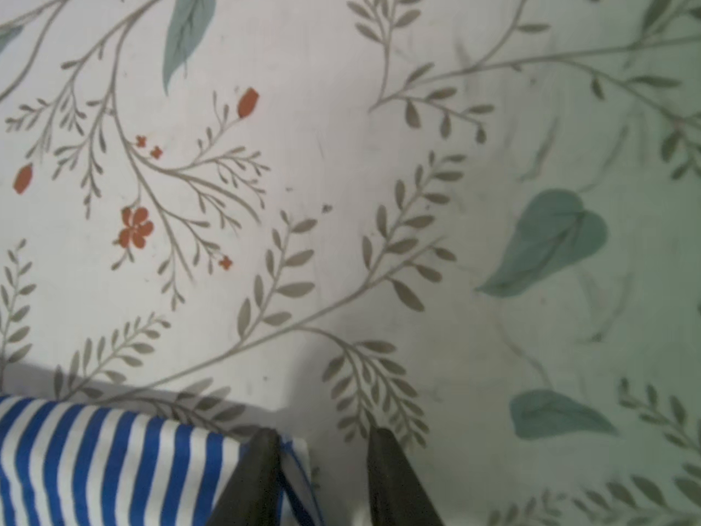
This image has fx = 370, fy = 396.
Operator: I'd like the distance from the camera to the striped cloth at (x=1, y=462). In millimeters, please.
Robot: 109 mm.
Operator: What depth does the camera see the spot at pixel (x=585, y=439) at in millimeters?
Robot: 95 mm.
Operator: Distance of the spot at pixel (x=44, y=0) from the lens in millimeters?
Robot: 117 mm.
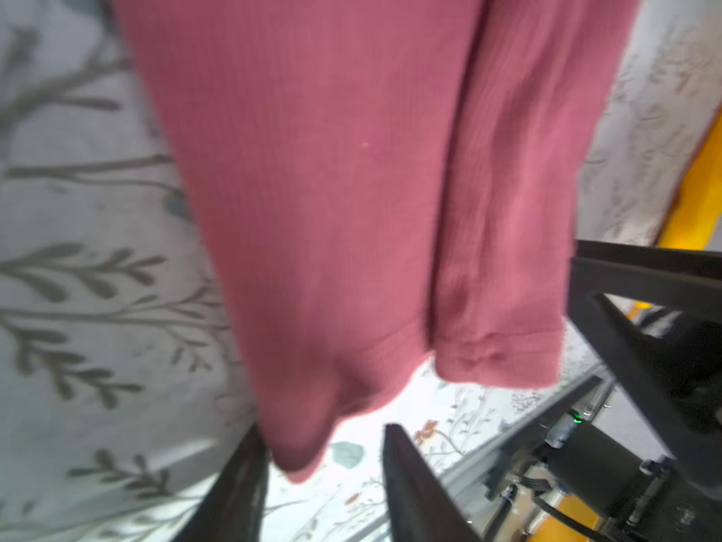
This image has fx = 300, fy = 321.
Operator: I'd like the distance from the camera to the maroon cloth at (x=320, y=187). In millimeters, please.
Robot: 60 mm.
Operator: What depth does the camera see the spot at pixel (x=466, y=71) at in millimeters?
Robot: 72 mm.
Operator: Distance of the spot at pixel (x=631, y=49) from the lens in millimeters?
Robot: 136 mm.
